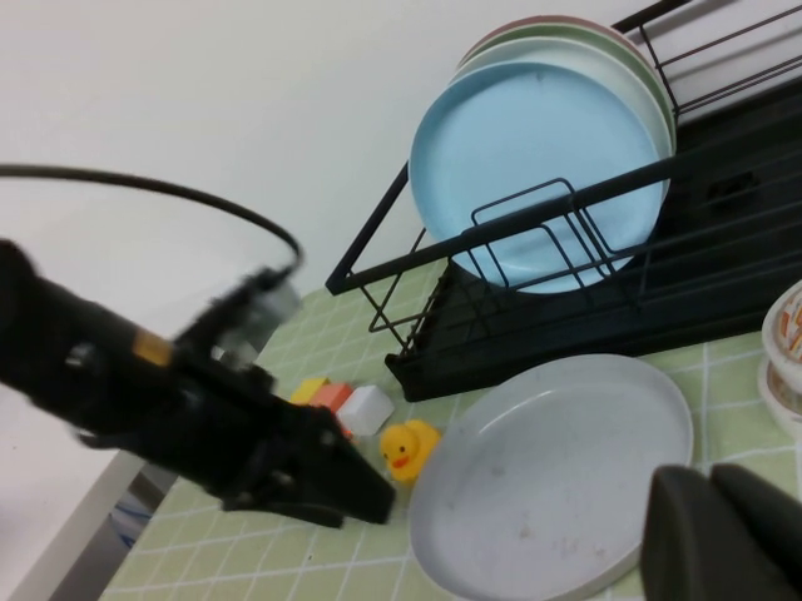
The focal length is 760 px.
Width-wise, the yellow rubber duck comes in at 36 millimetres.
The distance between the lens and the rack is 508 millimetres.
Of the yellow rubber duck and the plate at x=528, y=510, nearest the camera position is the plate.
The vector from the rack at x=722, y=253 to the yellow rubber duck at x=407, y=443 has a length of 249 millimetres.
